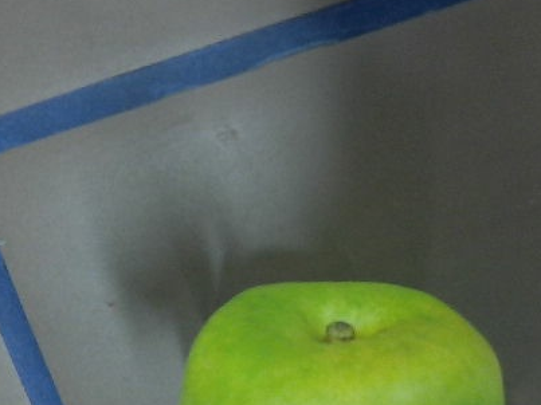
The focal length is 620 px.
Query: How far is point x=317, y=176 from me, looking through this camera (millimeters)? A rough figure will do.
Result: 180 mm
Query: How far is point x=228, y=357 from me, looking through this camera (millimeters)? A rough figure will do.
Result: 134 mm
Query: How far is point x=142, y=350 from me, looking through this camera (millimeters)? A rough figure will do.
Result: 190 mm
